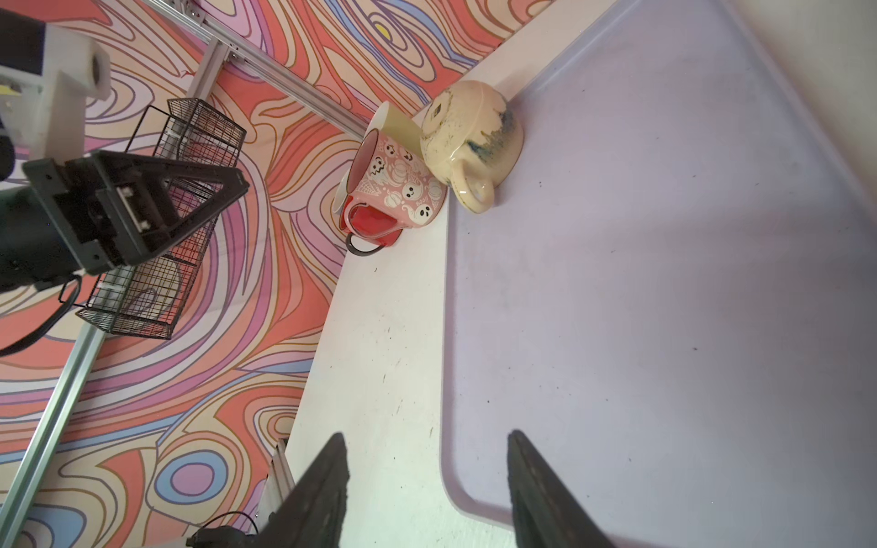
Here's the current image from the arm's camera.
- Determine whether the speckled cream mug seen at 473,132 or the lilac tray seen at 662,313 is closer to the gripper's fingertip.
- The lilac tray.
- how far left right up down to get on the pink ghost-print mug seen at 394,185
A rough figure will do.
- Left: 3cm / up: 0cm.
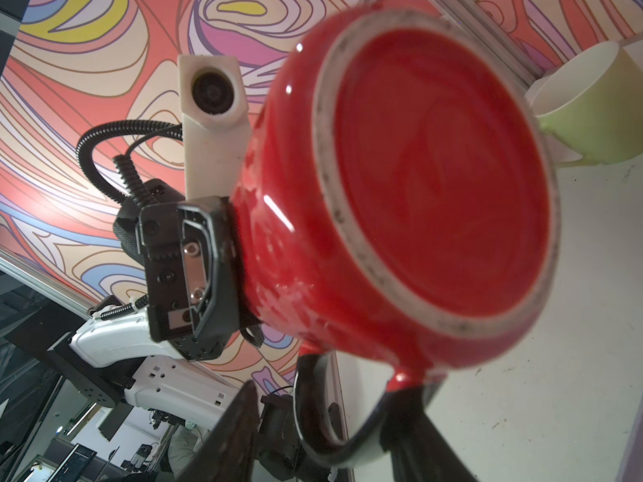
- how far left right up down to get on the mug seen at 596,105
A rough figure will do.
- Right: 29cm / up: 8cm.
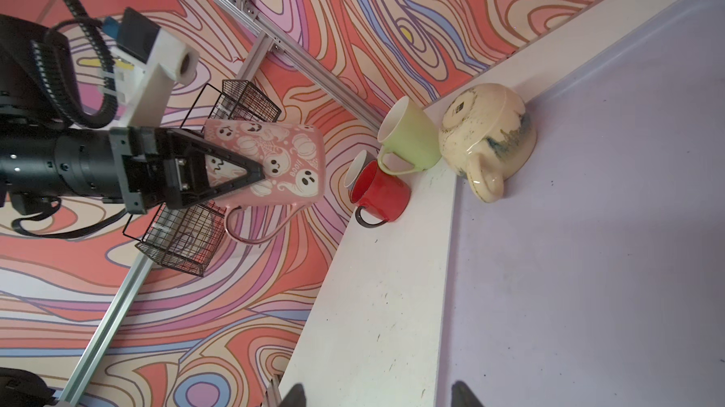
- how far left right up down to get on the pink ghost-print mug seen at 287,147
A rough figure will do.
- Left: 9cm / up: 4cm.
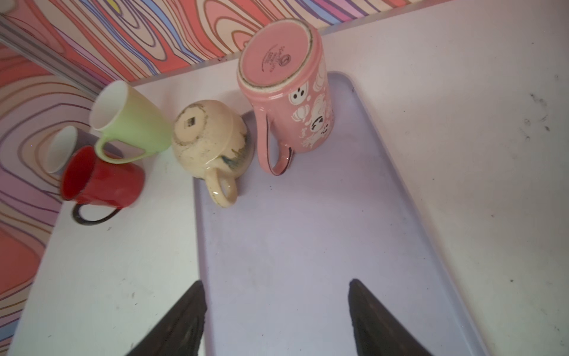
- how far left right up down to get on the pink ghost-print mug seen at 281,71
A rough figure will do.
- Right: 1cm / up: 9cm.
